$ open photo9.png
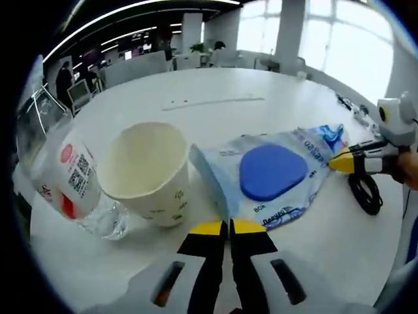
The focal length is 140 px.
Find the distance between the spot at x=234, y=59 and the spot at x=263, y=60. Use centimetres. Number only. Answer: 61.7
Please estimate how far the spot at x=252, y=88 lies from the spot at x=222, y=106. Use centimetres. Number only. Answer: 21.8
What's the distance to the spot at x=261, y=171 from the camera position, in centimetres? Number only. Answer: 16.4
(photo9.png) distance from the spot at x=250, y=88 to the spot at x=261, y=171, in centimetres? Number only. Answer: 39.6
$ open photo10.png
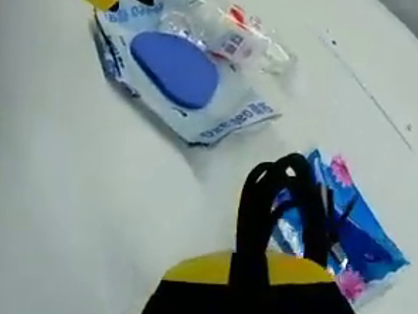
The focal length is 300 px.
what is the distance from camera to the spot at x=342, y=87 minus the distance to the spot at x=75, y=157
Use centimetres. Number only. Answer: 17.4
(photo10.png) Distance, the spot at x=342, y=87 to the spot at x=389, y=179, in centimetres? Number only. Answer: 15.3
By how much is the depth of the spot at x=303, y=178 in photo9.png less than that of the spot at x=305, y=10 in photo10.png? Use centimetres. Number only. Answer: 34.7
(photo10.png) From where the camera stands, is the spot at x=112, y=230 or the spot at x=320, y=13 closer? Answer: spot at x=112, y=230
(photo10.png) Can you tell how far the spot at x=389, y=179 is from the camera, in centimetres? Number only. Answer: 31.0
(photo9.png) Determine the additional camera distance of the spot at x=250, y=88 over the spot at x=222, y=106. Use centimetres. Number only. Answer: 13.4
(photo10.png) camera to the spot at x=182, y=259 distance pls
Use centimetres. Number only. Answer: 19.8
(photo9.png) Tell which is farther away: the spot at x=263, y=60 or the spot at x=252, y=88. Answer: spot at x=263, y=60
